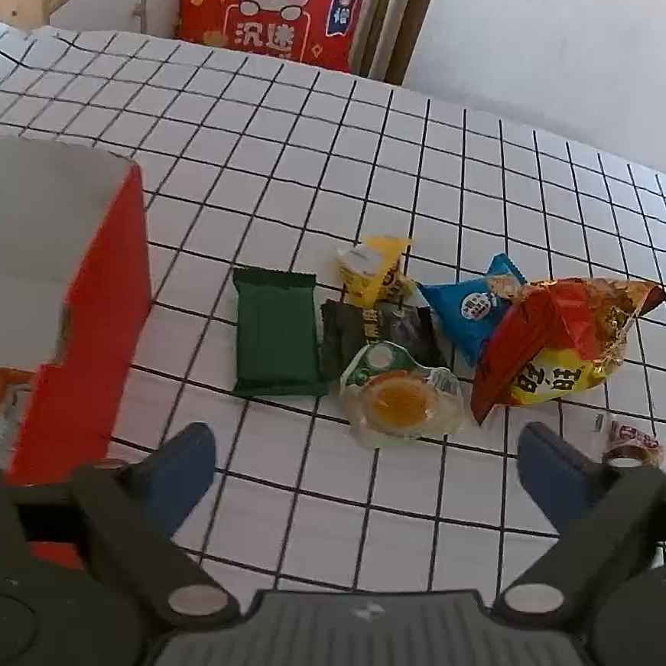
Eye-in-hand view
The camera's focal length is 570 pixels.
Q1. Wedging a spacer between the green packet at (277, 328) and the blue packet at (469, 307), should it be placed just left or right of the blue packet at (469, 307) in the image?
A) left B) right
A1. A

Q2. Suppose this photo were printed on window glass so it reads correctly from indoors. Seen from outdoors, is the blue packet at (469, 307) to the right or left of the green packet at (277, 328)?
A) right B) left
A2. B

